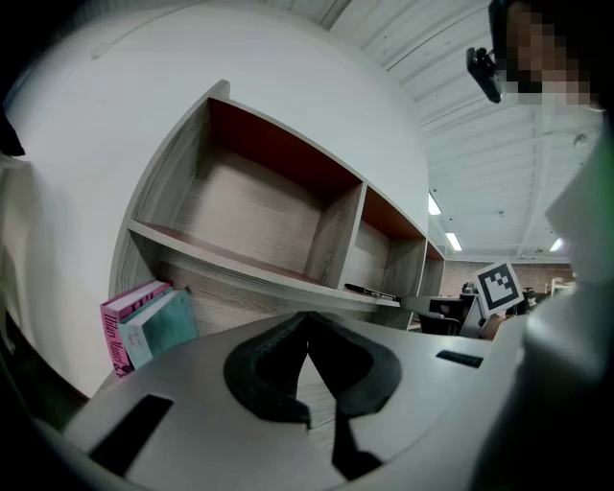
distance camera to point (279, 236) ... 12.4in
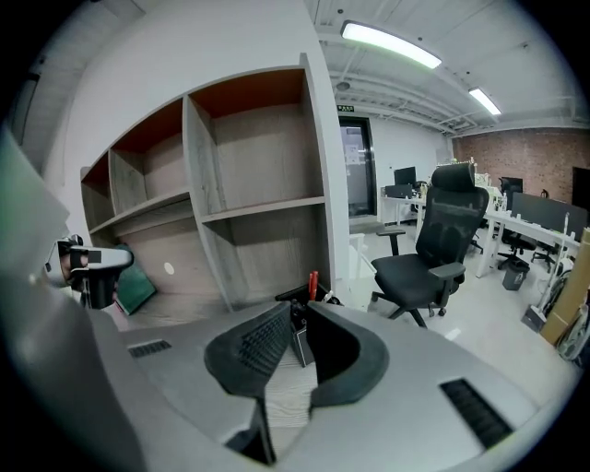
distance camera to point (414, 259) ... 34.9in
